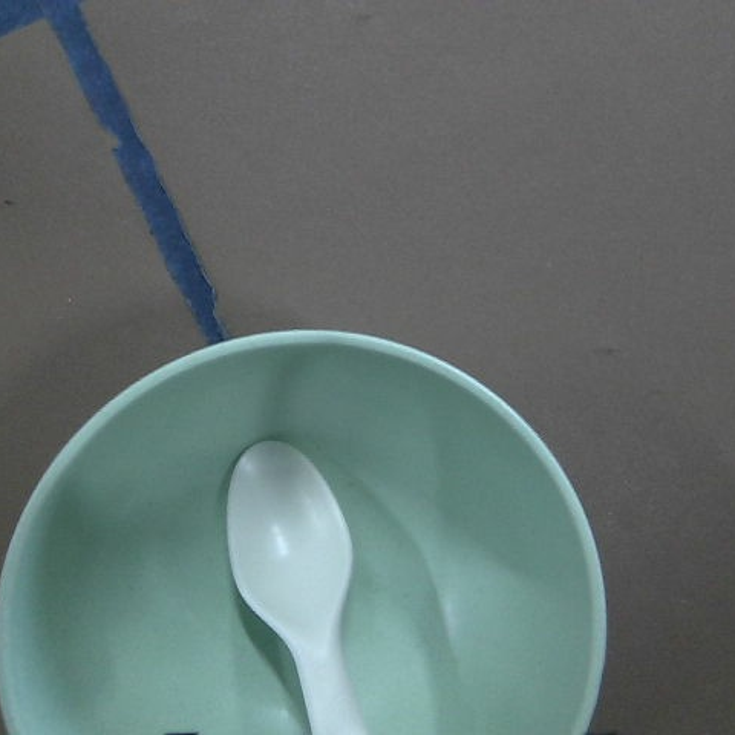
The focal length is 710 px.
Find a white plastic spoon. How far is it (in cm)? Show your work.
Position in the image: (285, 524)
Edge pixels: (282, 443), (300, 683)
Span in the image = sqrt((300 - 282)**2 + (683 - 443)**2) = 241 px
True span ~ 6.7 cm
Depth = focal length * true span / span in the image = 710 * 6.7 / 241 = 19.7 cm
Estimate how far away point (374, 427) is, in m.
0.190
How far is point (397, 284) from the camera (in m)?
0.213
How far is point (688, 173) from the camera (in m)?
0.221
